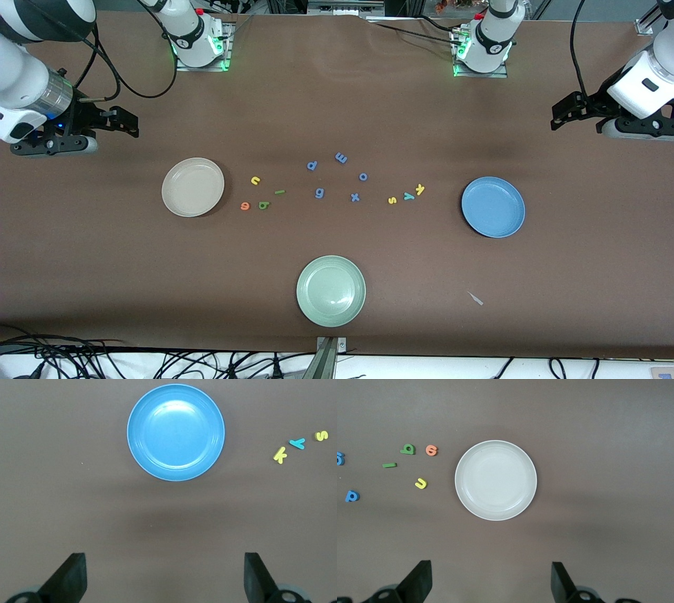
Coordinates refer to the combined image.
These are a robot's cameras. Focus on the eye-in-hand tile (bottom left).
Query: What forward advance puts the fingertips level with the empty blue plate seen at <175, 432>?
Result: ~15.9 inches
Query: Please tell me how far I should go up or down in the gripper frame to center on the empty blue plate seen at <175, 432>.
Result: up: 3.2 inches
